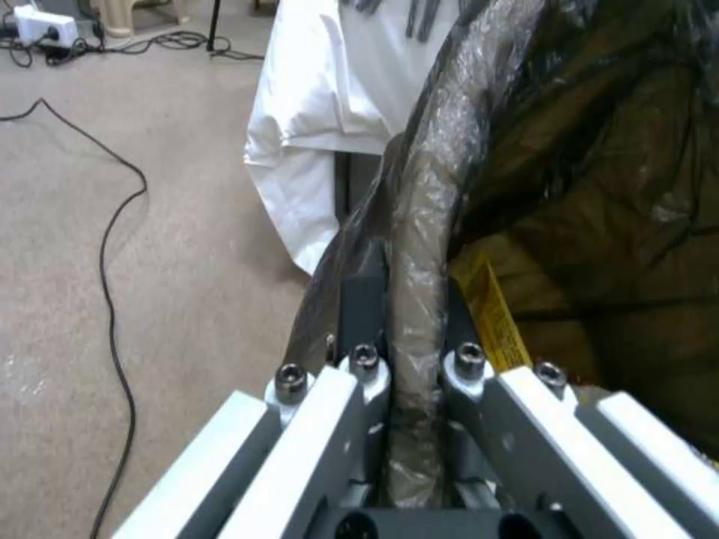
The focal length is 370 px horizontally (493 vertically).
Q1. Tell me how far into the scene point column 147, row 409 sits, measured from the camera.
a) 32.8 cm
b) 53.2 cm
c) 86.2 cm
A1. b

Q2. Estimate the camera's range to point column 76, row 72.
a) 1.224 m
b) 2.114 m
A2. a

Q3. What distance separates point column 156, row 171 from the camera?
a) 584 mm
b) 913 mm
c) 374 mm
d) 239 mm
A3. b

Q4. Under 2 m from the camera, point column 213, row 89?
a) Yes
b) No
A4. a

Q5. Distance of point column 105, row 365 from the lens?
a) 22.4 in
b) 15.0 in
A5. a

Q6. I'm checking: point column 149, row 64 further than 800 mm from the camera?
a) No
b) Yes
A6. b

